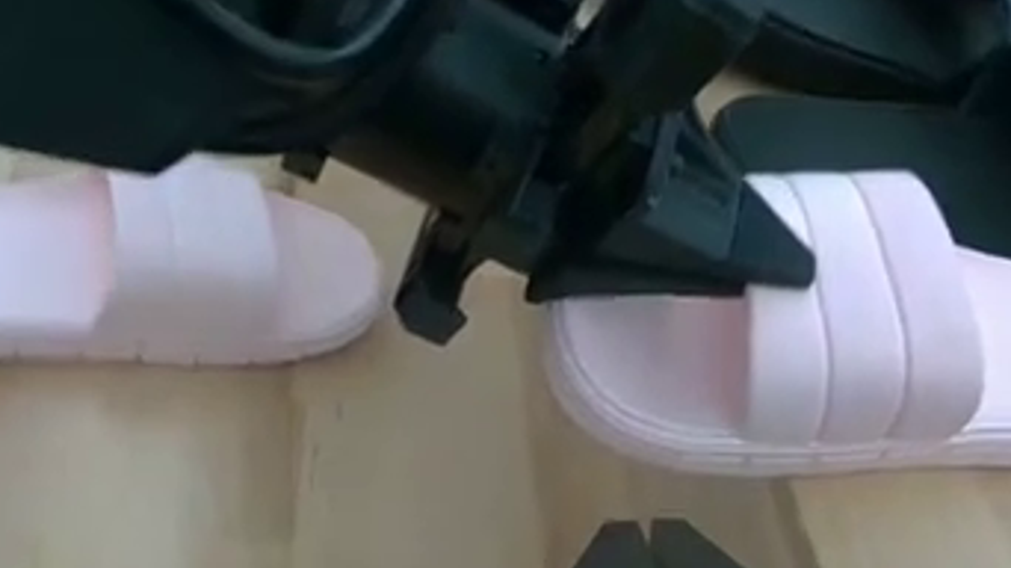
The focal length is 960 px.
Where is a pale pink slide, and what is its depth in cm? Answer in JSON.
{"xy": [894, 338], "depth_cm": 28.4}
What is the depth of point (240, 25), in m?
0.155
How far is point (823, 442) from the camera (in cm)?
29.2
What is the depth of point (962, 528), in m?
0.313
